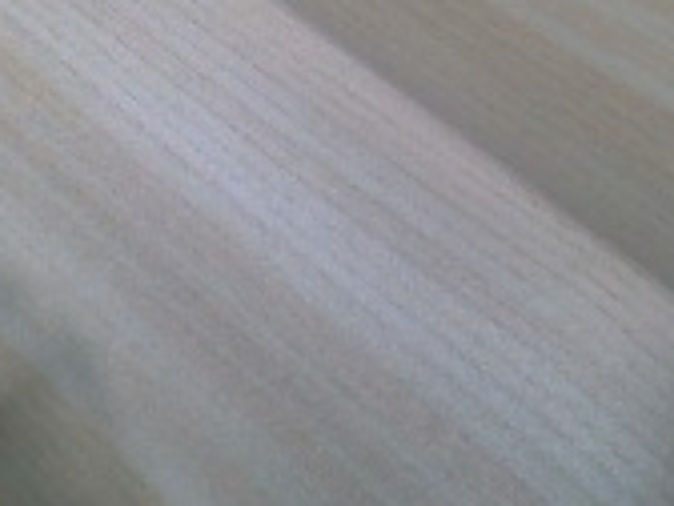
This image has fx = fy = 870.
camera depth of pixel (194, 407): 4.0 in
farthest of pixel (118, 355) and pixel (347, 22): pixel (347, 22)
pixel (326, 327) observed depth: 4.1 in
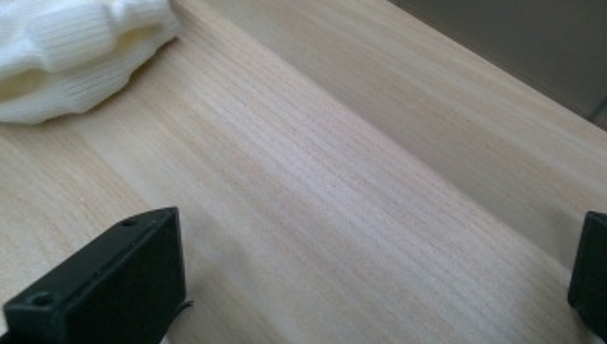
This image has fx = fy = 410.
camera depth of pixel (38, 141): 5.0 in
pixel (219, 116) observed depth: 5.0 in
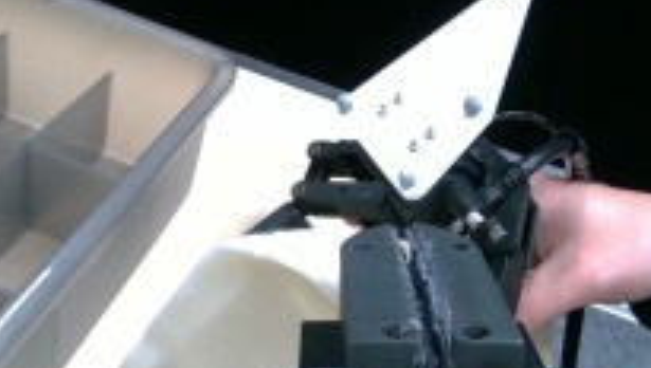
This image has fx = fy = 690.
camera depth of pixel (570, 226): 11.8 in
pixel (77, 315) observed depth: 10.1 in
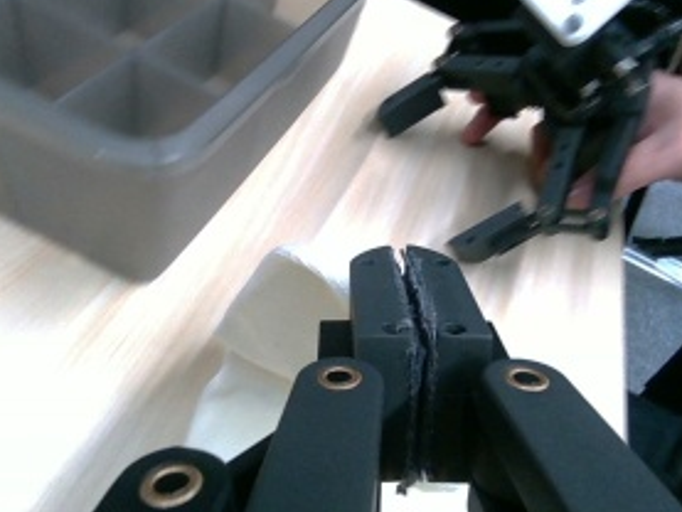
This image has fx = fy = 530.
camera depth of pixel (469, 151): 13.2 in
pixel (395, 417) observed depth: 3.2 in
